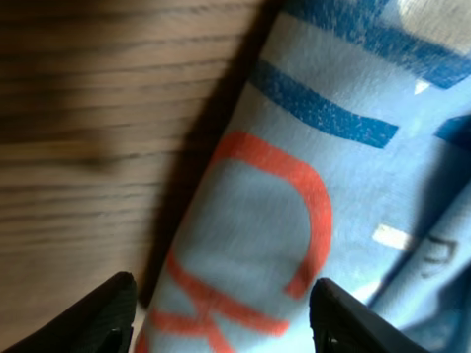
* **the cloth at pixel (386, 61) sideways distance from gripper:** Right by 1.7 in
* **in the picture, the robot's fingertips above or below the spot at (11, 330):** Above
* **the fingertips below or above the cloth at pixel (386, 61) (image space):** Below
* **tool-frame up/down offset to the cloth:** Up by 2.4 in
